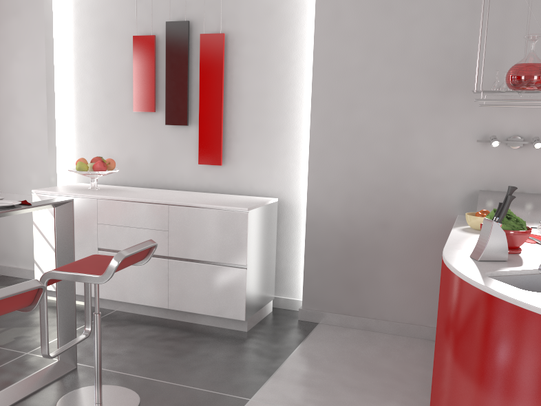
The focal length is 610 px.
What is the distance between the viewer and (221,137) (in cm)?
476

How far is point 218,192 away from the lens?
16.0 feet

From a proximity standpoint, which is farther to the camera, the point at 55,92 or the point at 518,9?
the point at 55,92

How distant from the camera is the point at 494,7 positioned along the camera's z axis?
3865 millimetres

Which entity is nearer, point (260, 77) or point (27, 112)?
point (260, 77)

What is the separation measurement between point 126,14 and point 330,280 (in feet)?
8.84

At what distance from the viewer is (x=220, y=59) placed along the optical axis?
15.4 ft

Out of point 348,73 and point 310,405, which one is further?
point 348,73

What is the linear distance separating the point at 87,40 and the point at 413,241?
10.3 feet

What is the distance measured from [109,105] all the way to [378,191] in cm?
240

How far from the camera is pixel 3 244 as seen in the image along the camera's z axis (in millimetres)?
5441

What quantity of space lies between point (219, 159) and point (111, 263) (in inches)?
85.5

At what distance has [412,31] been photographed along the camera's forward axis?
404 cm

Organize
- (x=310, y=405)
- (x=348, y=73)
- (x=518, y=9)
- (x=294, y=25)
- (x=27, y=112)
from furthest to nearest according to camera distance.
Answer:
(x=27, y=112) > (x=294, y=25) > (x=348, y=73) > (x=518, y=9) > (x=310, y=405)

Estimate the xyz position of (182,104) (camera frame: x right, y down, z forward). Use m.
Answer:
(-0.69, -0.78, 4.83)

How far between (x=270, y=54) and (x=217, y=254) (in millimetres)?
1572

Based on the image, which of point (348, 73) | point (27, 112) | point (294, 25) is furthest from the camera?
point (27, 112)

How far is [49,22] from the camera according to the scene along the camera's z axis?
16.6 feet

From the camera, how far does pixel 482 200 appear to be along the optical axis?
3807 mm

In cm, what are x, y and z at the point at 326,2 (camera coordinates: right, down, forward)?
(38, -136, 421)

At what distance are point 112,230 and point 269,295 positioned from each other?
1.27 meters

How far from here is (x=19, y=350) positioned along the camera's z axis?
3733mm

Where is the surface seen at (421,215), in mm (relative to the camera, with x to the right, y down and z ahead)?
(1018, 83, 4157)
